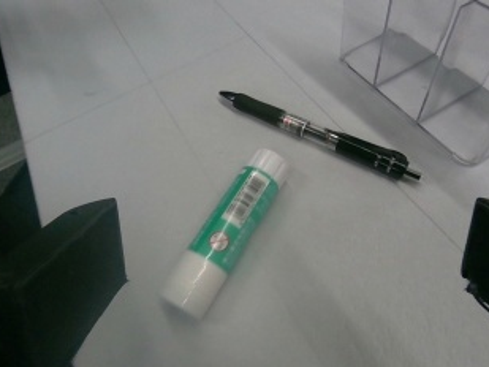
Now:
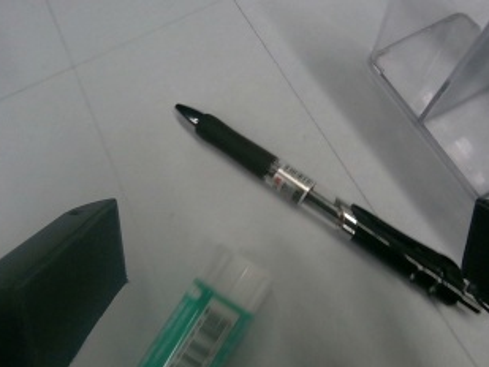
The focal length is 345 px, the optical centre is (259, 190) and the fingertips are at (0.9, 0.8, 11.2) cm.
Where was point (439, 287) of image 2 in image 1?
[392, 166]
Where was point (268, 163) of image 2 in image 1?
[279, 113]
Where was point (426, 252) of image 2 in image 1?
[382, 149]
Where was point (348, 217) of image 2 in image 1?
[333, 135]
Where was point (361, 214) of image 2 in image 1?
[341, 134]
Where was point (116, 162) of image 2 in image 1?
[182, 128]
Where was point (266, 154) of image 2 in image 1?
[278, 109]
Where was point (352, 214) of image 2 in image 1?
[334, 134]
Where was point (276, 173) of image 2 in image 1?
[285, 118]
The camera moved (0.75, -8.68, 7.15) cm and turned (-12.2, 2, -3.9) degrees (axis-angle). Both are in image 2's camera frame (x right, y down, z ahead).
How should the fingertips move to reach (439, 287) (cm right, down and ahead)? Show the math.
In image 1: (392, 166)
Lens distortion: small
Without the rotation = (392, 166) rotated by (12.2, -2, 3.9) degrees = (387, 100)
Parallax in y = 100 - 287 = -187 px
Pixels from centre = 100 - 190 = -90 px
Depth = (focal length × move down - pixels from centre × move ahead) / parallax = (345 × (-8.68) - (-90) × 7.15) / (-187) = (-2994.6 - (-643.5)) / (-187) = -2351.1 / (-187) = 12.6 cm
Right of the camera = (x - centre x) × depth / focal length = (439 - 259) × 12.6 / 345 = 6.6 cm
Down from the camera = (y - centre y) × depth / focal length = (287 - 190) × 12.6 / 345 = 3.5 cm
Offset = (right, down, depth) - fingertips = (6.6, 3.5, 12.6) - (0.9, 0.8, 11.2) = (5.7, 2.7, 1.4) cm
Is that point where the fingertips would close? no
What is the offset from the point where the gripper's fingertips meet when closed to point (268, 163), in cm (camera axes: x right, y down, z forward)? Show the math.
In image 1: (279, 113)
Lens distortion: small
Without the rotation = (279, 113) rotated by (12.2, -2, 3.9) degrees = (276, 32)
Parallax in y = 32 - 163 = -131 px
Pixels from centre = 32 - 190 = -158 px
Depth = (focal length × move down - pixels from centre × move ahead) / parallax = (345 × (-8.68) - (-158) × 7.15) / (-131) = (-2994.6 - (-1129.7)) / (-131) = -1864.9 / (-131) = 14.2 cm
Right of the camera = (x - centre x) × depth / focal length = (268 - 259) × 14.2 / 345 = 0.4 cm
Down from the camera = (y - centre y) × depth / focal length = (163 - 190) × 14.2 / 345 = -1.1 cm
Offset = (right, down, depth) - fingertips = (0.4, -1.1, 14.2) - (0.9, 0.8, 11.2) = (-0.5, -1.9, 3.0) cm
Is that point where the fingertips would close? no
